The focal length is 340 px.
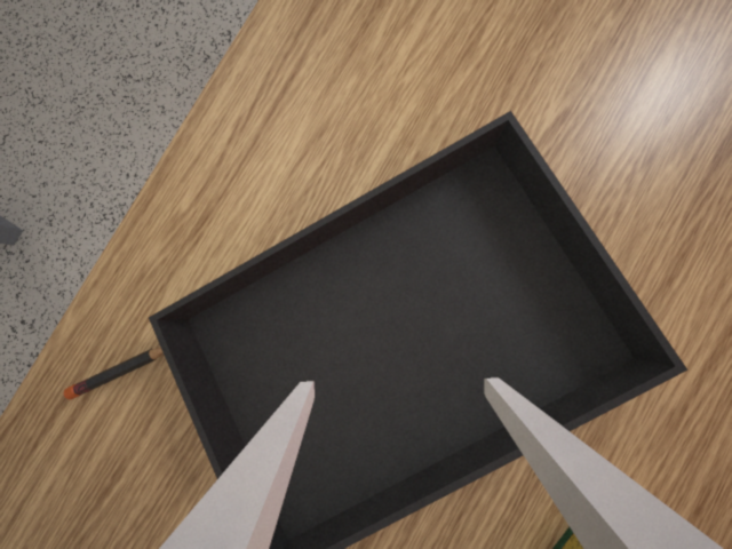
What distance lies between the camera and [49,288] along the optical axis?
1079mm

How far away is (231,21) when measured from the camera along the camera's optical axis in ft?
3.657

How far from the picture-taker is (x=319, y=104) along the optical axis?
0.296 meters

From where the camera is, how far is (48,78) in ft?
3.843

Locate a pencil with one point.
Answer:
(112,373)

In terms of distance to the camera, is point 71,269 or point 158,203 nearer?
point 158,203

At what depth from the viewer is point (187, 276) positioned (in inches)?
11.48

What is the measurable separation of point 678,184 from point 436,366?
0.226 metres

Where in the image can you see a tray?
[414, 336]

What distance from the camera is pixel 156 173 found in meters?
0.306

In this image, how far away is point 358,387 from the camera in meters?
0.262

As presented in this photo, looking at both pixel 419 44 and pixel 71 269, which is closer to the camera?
pixel 419 44

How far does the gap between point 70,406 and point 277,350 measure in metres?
0.188

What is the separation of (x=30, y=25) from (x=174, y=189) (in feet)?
5.166

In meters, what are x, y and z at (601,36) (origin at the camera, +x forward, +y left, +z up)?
(0.275, -0.188, 0.191)

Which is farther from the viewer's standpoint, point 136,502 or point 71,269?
point 71,269

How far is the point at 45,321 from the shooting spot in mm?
1068

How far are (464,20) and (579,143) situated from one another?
0.465 ft

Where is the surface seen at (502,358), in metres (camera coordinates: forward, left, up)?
(0.253, -0.101, -0.062)
